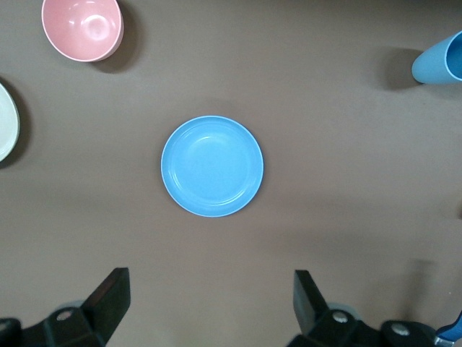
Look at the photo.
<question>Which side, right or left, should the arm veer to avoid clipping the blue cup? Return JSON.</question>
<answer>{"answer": "left"}</answer>
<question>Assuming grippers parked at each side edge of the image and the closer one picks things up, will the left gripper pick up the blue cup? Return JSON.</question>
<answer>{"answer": "no"}</answer>
